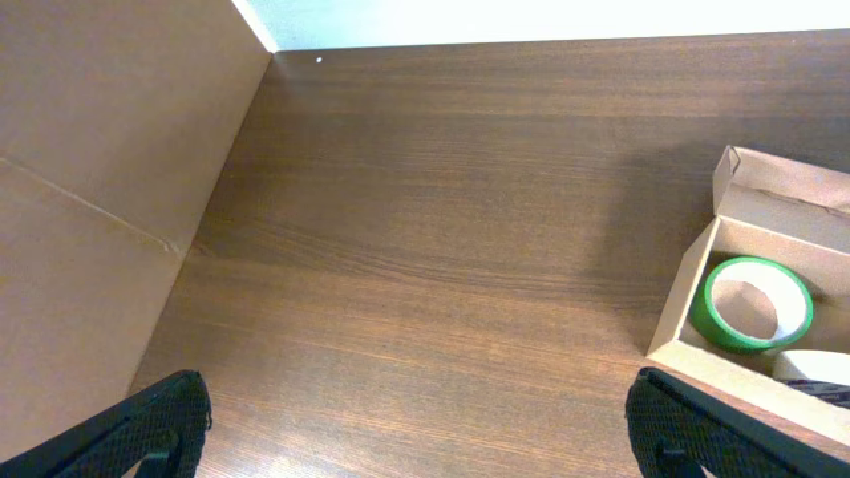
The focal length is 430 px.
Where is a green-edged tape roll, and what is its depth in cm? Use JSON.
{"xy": [757, 271], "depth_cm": 43.9}
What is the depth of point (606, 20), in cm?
63.3
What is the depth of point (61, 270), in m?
0.503
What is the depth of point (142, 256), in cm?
60.2
